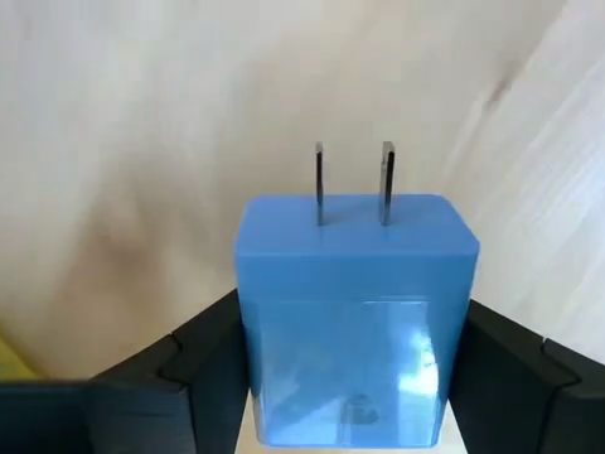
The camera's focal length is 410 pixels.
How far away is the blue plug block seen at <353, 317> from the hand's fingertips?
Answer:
About 3.1 cm.
